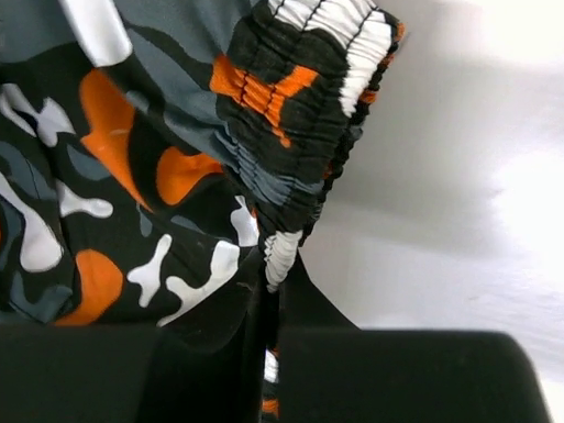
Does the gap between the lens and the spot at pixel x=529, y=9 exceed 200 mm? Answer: nope
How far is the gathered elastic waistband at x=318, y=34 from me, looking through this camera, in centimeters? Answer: 9.8 cm
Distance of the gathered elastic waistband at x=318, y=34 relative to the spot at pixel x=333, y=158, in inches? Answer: 1.2 in
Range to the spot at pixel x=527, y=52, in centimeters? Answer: 10.2 cm
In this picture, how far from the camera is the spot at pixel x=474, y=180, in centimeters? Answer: 12.5 cm
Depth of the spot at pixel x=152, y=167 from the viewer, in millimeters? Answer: 152 mm
